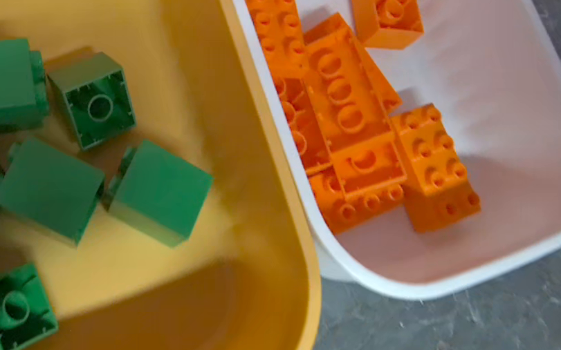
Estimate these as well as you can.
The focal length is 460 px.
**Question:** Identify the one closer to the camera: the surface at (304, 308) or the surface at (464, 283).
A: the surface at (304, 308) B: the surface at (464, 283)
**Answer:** A

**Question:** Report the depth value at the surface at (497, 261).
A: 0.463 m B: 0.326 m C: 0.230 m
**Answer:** C

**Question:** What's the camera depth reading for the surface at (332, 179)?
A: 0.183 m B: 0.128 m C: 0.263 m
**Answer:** C

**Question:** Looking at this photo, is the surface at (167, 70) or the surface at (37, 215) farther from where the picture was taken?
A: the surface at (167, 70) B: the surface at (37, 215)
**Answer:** A

